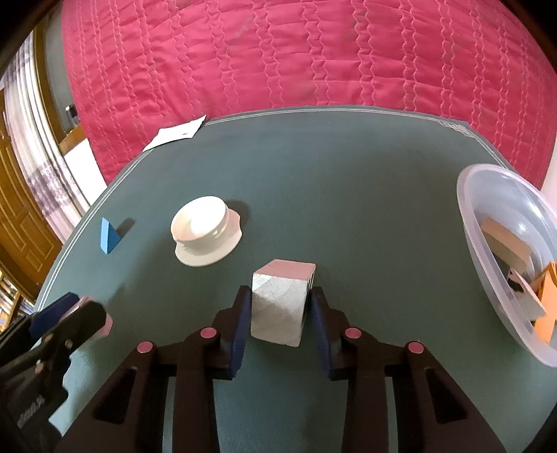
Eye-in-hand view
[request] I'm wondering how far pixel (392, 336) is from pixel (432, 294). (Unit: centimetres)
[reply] Roughly 4 centimetres.
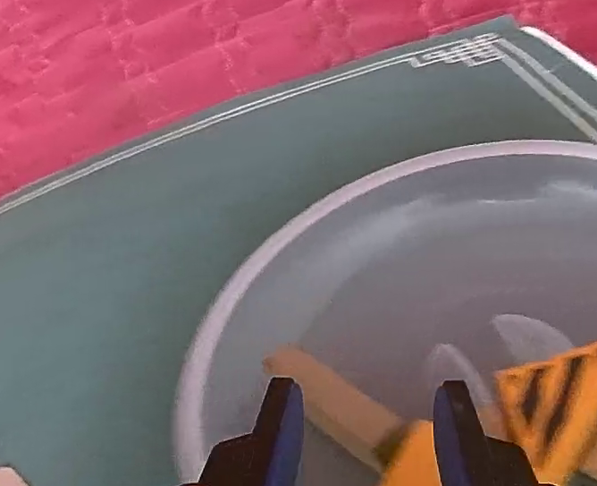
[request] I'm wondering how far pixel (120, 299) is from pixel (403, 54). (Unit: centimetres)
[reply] Roughly 33 centimetres.
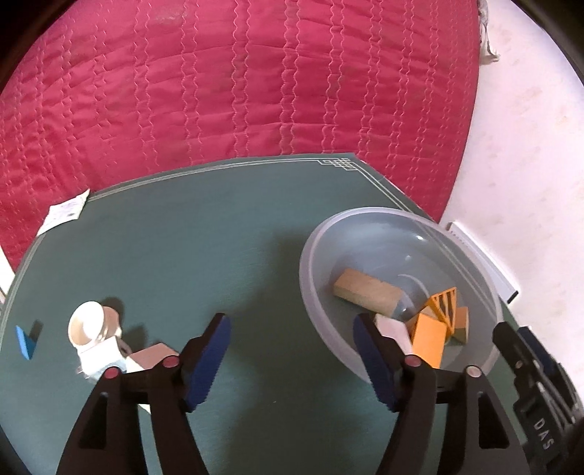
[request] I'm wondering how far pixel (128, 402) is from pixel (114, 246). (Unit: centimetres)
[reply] Roughly 26 centimetres.
